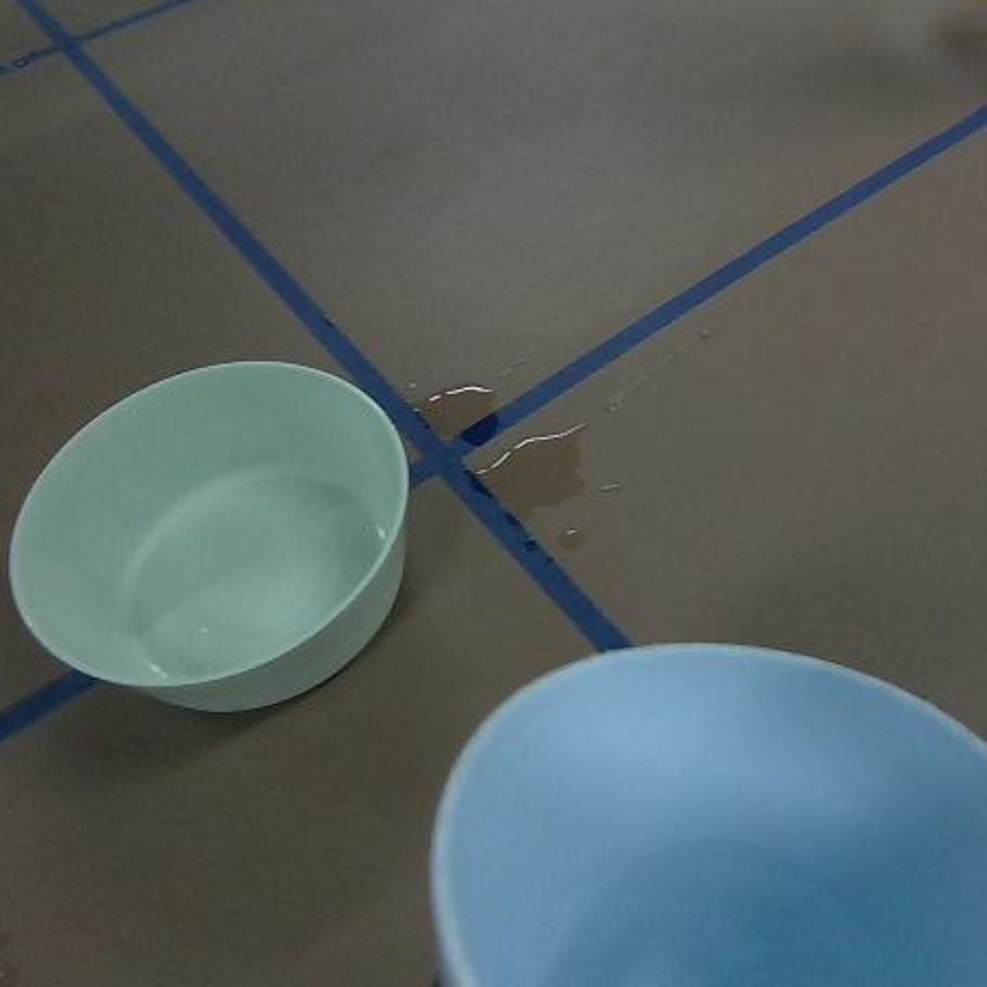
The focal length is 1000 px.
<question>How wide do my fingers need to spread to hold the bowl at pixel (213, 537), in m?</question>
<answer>I'd put it at 0.12 m.</answer>
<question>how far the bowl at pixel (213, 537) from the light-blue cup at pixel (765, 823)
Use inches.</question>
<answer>Best guess: 9 in.</answer>
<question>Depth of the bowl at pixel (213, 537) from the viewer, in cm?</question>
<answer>It's about 35 cm away.</answer>
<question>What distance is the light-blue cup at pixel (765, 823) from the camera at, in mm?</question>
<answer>About 206 mm from the camera.</answer>
